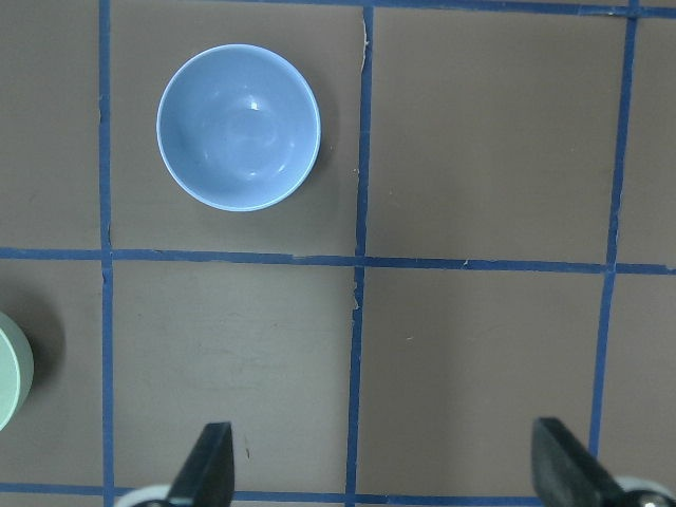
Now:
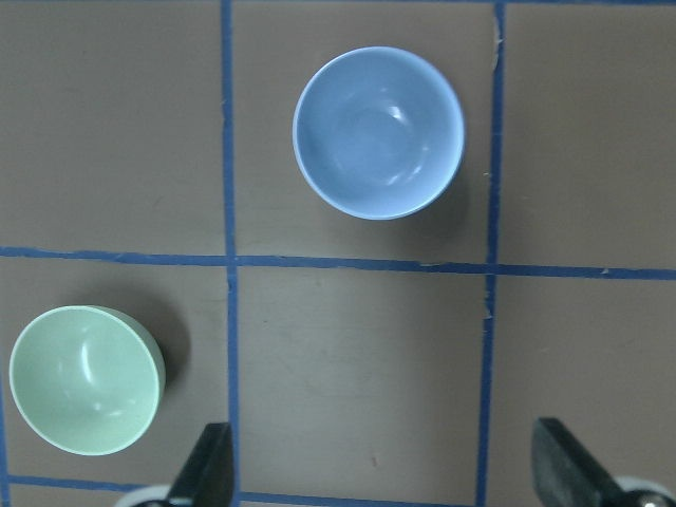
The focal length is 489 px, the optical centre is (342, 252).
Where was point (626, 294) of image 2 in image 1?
[486, 284]
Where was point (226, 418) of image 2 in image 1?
[101, 414]
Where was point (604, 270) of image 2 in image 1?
[465, 262]
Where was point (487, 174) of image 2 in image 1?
[356, 171]
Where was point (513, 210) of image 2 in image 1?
[379, 205]
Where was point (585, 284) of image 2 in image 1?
[448, 276]
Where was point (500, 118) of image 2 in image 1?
[364, 118]
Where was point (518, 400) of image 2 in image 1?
[388, 389]
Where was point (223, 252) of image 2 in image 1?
[98, 247]
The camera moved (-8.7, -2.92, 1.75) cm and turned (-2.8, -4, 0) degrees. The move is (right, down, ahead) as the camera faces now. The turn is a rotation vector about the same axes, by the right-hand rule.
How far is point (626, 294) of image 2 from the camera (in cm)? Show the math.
Match in image 1: (486, 284)
Lens distortion: small
Without the rotation = (486, 284) rotated by (2.8, 4, 0) degrees = (524, 261)
Shift in x = 524 − 626 = -102 px
Pixels from centre = 524 − 342 = 182 px
Depth = (focal length × move right − pixels from centre × move ahead) / shift = (489 × (-8.7) − 182 × 1.75) / (-102) = (-4254.3 − 318.5) / (-102) = -4572.8 / (-102) = 44.8 cm
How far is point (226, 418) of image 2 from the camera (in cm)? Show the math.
Match in image 1: (101, 414)
Lens distortion: small
Without the rotation = (101, 414) rotated by (2.8, 4, 0) degrees = (145, 383)
Shift in x = 145 − 226 = -81 px
Pixels from centre = 145 − 342 = -197 px
Depth = (focal length × move right − pixels from centre × move ahead) / shift = (489 × (-8.7) − (-197) × 1.75) / (-81) = (-4254.3 − (-344.75)) / (-81) = -3909.55 / (-81) = 48.3 cm
